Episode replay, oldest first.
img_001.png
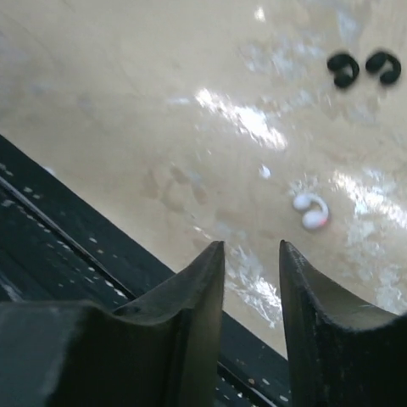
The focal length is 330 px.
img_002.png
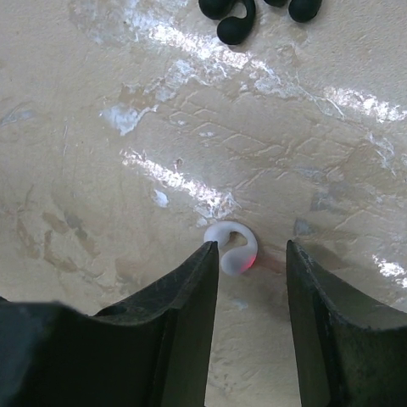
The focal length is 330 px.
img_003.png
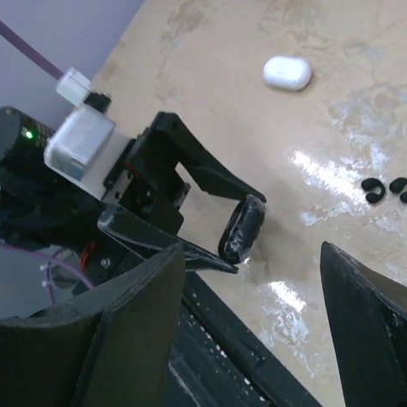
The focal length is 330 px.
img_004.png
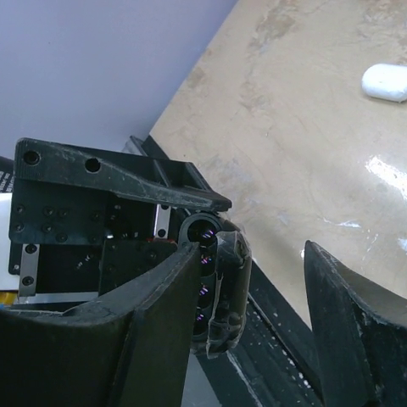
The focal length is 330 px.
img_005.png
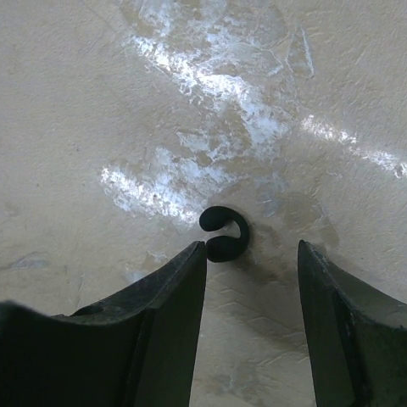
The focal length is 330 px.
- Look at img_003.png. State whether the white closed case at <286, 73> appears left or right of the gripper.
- right
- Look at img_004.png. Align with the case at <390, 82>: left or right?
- right
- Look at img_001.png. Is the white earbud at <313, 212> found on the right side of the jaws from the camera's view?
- yes
